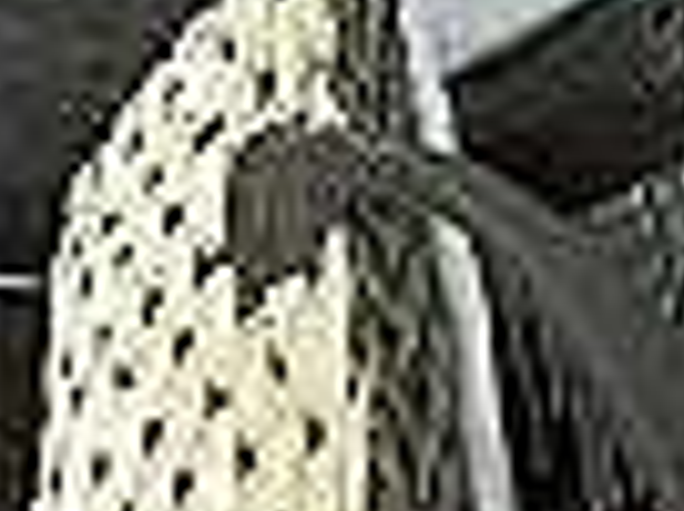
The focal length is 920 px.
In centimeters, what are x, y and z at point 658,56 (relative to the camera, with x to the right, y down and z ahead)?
(8.0, -5.1, 22.1)

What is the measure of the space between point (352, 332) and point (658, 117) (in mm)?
109

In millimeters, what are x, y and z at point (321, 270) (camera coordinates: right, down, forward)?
(-3, 2, 162)

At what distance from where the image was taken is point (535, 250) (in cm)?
9.5

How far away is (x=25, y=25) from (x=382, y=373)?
0.662m

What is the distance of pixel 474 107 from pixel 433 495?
0.481 feet

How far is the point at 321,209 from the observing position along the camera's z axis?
0.158m

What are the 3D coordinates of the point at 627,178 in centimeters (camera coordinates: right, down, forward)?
(7.0, -1.9, 21.6)

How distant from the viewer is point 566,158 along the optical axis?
232mm

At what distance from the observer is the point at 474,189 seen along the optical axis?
0.108 m

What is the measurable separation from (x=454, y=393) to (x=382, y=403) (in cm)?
1.2

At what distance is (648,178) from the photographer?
0.212 meters

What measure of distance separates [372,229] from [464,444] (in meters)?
0.038

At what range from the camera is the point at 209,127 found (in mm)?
219

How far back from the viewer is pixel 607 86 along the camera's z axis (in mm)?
230

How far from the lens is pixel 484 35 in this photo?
25.1 cm

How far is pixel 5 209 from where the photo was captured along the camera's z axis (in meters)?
0.722
